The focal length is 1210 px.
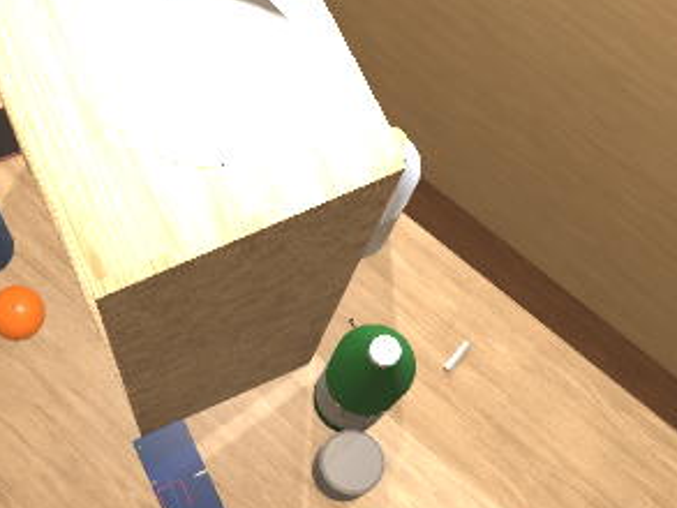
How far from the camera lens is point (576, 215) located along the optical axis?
2.094 metres

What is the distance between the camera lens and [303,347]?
1387 millimetres

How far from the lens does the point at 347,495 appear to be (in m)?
1.400

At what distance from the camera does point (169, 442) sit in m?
1.414

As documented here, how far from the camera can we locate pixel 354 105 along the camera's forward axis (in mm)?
846

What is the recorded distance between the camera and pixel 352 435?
1407 mm

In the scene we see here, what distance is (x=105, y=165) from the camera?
0.814 m
